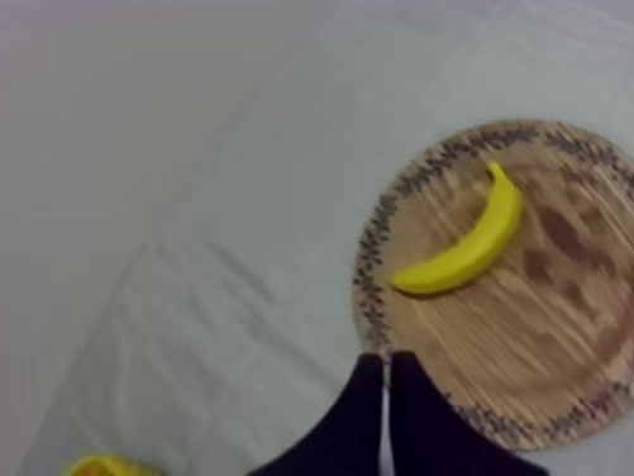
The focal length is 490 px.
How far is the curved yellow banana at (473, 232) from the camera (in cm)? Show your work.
Real size: about 14.4 cm
Opposite edges: (421, 294), (515, 185)
Size in pixels = sqrt((515 - 421)^2 + (294 - 185)^2) = 144 px
Distance from the camera = focal length * real size / size in pixels = 490 * 14.4 / 144 = 49.0 cm
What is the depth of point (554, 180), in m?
0.474
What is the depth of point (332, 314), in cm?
50.5
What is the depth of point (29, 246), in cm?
40.2
